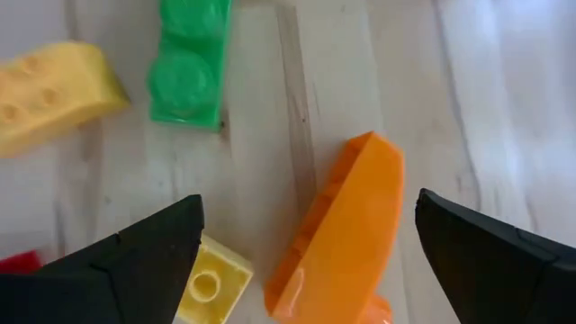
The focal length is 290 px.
(1) Estimate the true distance between the small yellow brick at pixel (x=209, y=285) and the long green brick at pixel (x=187, y=69). Use mm. Number only.
Solution: 98
(2) What is the distance between the camera and the small yellow brick at pixel (x=209, y=285) (mm)? Number only.
Solution: 135
(3) From the camera's point of view, is the spot at pixel (x=556, y=218) or the long green brick at pixel (x=187, y=69) farther away?
Solution: spot at pixel (x=556, y=218)
(4) Taking depth into account, what's the distance between the spot at pixel (x=425, y=23) and the larger yellow brick at pixel (x=54, y=85) (mm)? Number only.
Solution: 209
(5) Depth reading at the orange brick at pixel (x=342, y=231) (mm)? Number only.
Solution: 135
(6) Roughly how far is the orange brick at pixel (x=342, y=231) from the spot at pixel (x=507, y=292) in the actual scene (mm)? Number only.
Solution: 73
